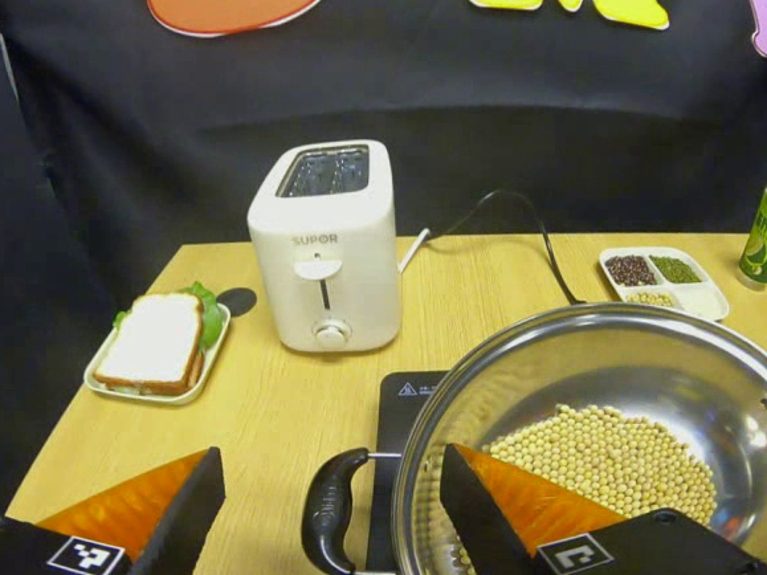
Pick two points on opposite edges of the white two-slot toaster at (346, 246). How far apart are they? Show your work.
True span ≈ 11.3 cm
Endpoints: (257, 256), (396, 242)
Apparent span = √((396 - 257)² + (256 - 242)²) = 140 px
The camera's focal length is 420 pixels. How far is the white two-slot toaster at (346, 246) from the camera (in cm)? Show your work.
Distance = focal length × true span / apparent span = 420 × 11.3 / 140 = 33.9 cm
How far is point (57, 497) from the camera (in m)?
0.268
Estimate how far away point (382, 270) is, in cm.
34.3
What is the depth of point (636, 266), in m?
0.422
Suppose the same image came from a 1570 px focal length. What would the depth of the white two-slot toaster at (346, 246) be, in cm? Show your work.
Distance = focal length × true span / apparent span = 1570 × 11.3 / 140 = 126.7 cm
